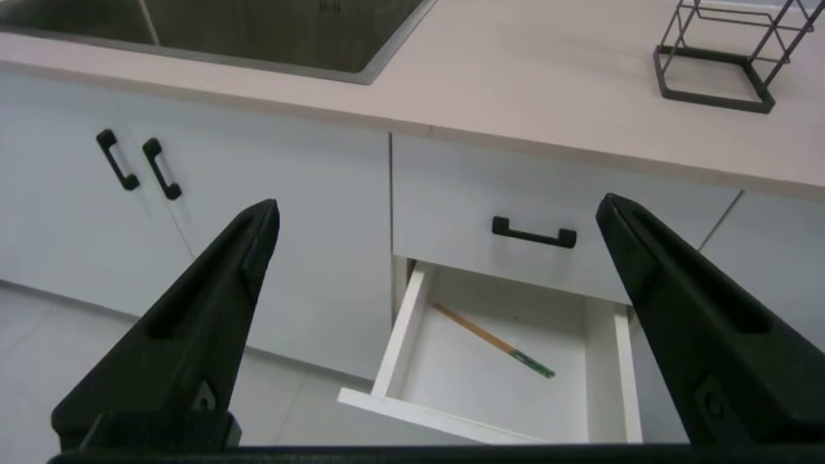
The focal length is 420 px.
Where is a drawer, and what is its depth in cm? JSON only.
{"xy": [454, 387], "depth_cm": 67.6}
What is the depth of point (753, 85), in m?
0.532
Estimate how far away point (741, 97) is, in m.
0.509
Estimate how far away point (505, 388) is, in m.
0.677
